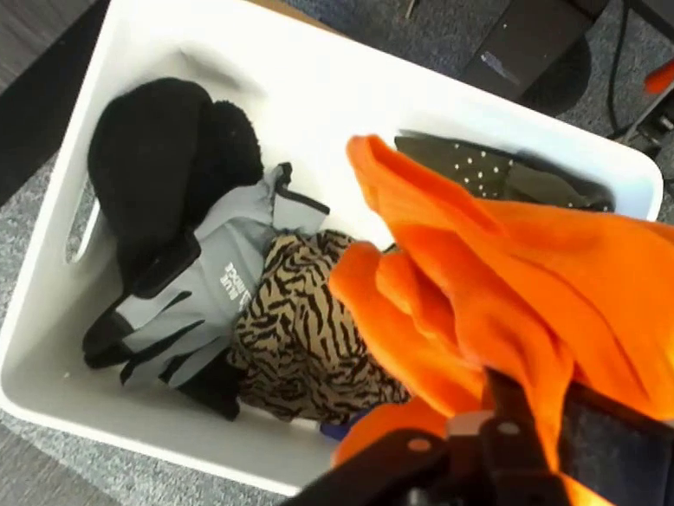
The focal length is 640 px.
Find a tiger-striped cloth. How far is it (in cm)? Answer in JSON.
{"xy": [305, 337], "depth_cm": 51.0}
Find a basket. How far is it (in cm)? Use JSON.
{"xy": [332, 74], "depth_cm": 45.8}
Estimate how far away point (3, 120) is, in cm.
95.1
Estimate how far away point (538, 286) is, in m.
0.16
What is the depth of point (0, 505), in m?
1.17
